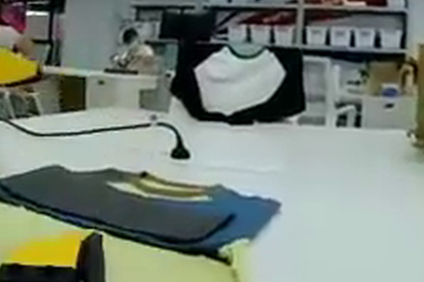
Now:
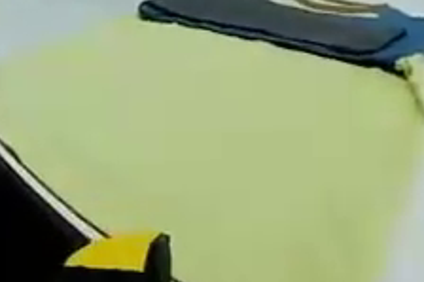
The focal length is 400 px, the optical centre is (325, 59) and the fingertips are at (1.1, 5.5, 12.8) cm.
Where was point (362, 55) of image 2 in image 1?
[188, 244]
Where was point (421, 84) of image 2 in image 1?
[242, 270]
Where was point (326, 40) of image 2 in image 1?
[156, 230]
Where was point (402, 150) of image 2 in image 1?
out of view
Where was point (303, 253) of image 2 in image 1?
out of view
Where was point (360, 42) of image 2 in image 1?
[187, 231]
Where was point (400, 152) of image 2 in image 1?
out of view
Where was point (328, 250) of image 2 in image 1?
out of view
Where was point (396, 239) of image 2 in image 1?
out of view
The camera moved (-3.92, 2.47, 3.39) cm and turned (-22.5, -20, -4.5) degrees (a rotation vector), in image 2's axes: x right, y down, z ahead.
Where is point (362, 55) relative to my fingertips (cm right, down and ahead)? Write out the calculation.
In image 1: (188, 244)
Lens distortion: too large to triangulate
Depth ≈ 34.4 cm
Right of the camera = (x - centre x) × depth / focal length = (362 - 325) × 34.4 / 400 = 3.2 cm
Down from the camera = (y - centre y) × depth / focal length = (55 - 59) × 34.4 / 400 = -0.3 cm
From the fingertips = (right, down, depth) - fingertips = (3.2, -0.3, 34.4) - (1.1, 5.5, 12.8) = (2.1, -5.8, 21.6) cm
Is that point where the fingertips would close? no
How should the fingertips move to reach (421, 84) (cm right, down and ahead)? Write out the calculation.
In image 1: (242, 270)
Lens distortion: too large to triangulate
Depth ≈ 29.3 cm
Right of the camera ≈ 7.2 cm
Down from the camera ≈ 1.9 cm
From the fingertips = (right, down, depth) - fingertips = (7.2, 1.9, 29.3) - (1.1, 5.5, 12.8) = (6.1, -3.6, 16.5) cm
Is that point where the fingertips would close? no
